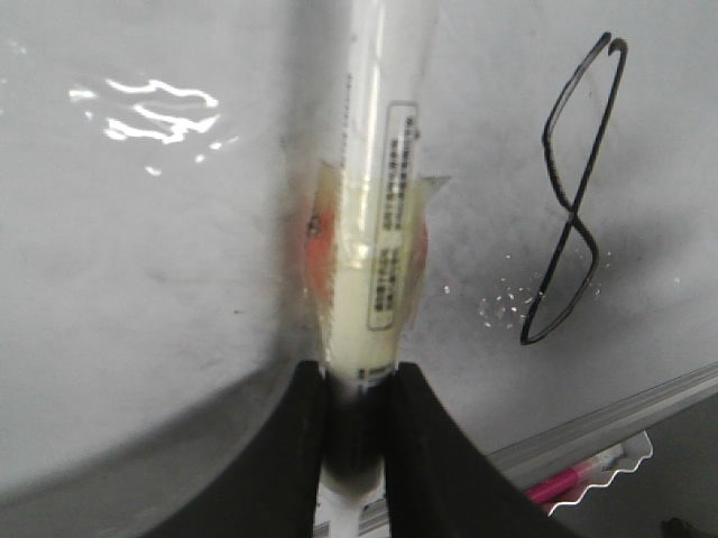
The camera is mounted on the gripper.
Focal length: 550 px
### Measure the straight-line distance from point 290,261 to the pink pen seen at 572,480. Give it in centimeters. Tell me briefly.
40.3 centimetres

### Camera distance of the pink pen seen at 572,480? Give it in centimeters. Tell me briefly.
I'd estimate 43.7 centimetres.

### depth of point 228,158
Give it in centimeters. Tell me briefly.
Looks like 10.9 centimetres.

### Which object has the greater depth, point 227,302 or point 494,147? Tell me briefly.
point 494,147

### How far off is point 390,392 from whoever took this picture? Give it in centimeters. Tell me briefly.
Estimated at 10.4 centimetres.

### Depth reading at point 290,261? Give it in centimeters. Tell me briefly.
It's roughly 12.5 centimetres from the lens.

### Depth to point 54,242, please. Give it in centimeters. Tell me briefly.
Close to 9.6 centimetres.

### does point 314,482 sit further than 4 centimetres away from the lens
Yes.

